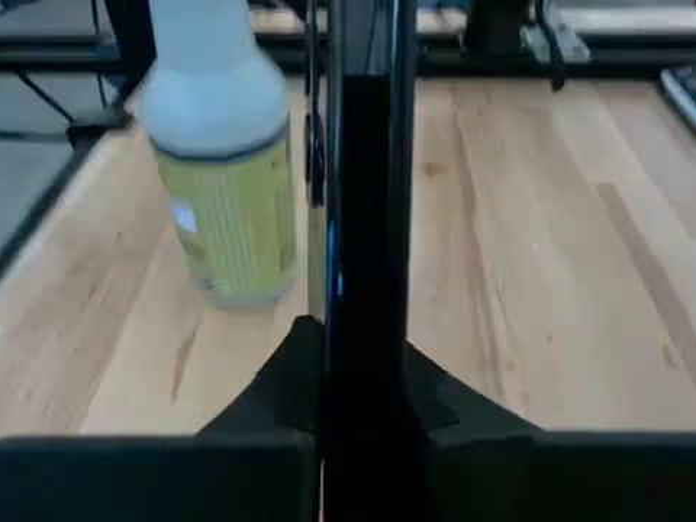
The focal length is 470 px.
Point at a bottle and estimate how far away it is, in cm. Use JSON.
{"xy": [215, 87], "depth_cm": 18.9}
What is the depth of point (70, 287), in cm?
30.0
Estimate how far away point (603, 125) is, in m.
0.392
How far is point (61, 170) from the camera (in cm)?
39.0
